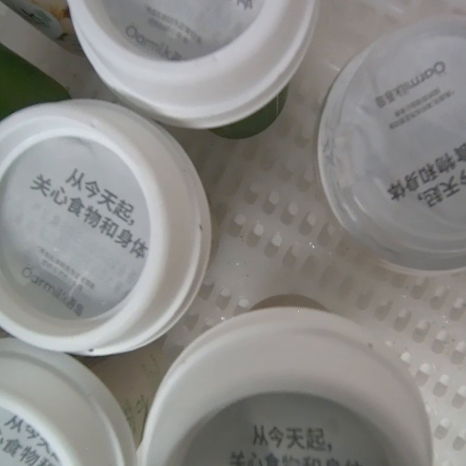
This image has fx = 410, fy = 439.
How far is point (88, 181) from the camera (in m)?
0.120
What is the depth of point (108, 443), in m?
0.121
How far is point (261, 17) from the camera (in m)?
0.109
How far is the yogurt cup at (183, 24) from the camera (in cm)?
11.2
